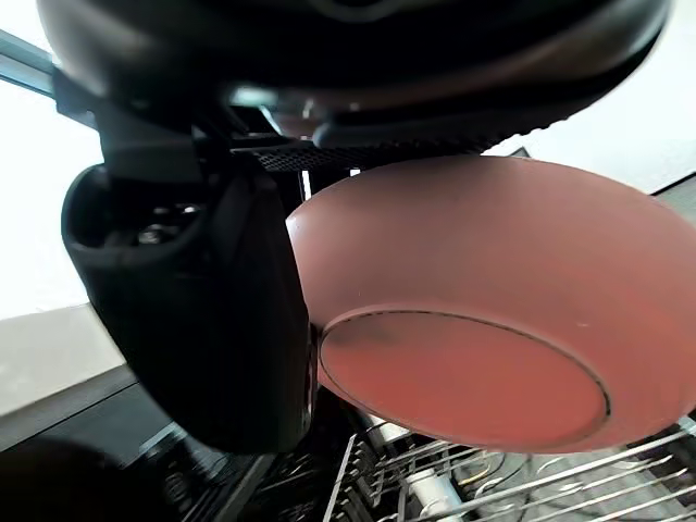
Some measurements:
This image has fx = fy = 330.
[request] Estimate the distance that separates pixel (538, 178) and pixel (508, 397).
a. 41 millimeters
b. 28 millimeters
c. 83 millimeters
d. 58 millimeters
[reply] c
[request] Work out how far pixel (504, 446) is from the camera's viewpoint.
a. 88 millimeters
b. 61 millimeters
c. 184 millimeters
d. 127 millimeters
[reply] d
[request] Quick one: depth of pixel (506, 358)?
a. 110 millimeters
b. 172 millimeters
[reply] a
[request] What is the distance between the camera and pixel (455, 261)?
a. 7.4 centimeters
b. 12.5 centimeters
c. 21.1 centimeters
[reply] a
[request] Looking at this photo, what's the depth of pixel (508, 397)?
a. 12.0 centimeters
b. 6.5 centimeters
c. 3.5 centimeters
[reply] a
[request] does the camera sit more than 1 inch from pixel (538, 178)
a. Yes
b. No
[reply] a
